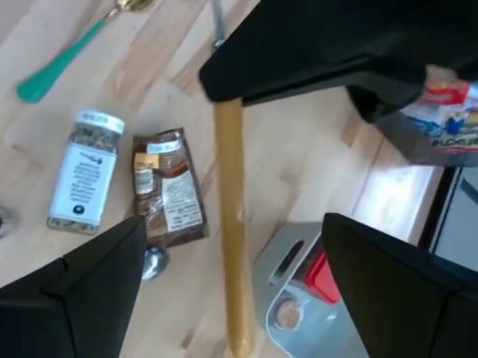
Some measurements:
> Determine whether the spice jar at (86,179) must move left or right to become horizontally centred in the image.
right
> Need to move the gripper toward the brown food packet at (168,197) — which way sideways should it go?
left
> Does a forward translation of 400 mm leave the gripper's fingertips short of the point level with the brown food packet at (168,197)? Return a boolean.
false
